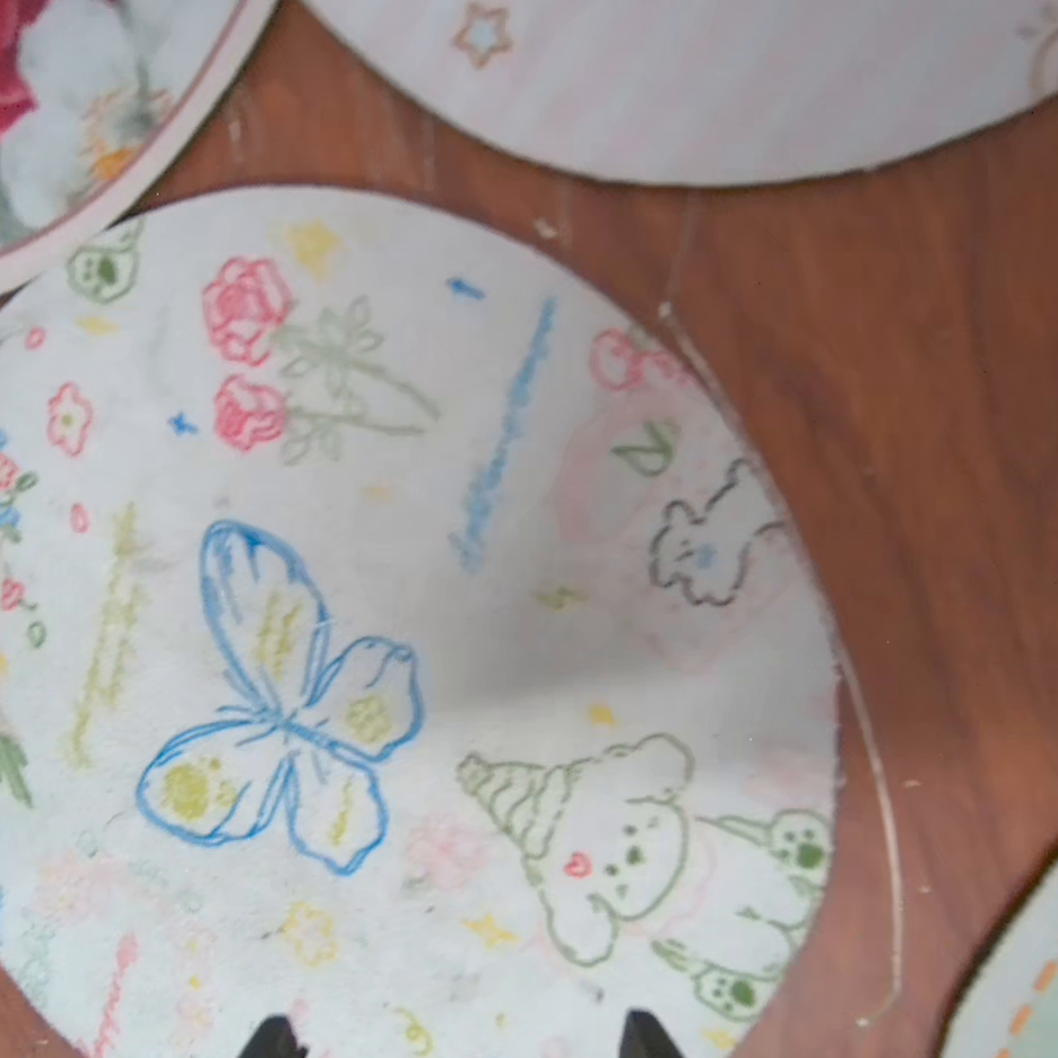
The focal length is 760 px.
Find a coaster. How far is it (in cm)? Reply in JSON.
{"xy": [361, 652], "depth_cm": 13.4}
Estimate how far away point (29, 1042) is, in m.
0.166
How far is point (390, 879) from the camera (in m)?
0.140
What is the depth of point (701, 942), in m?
0.130
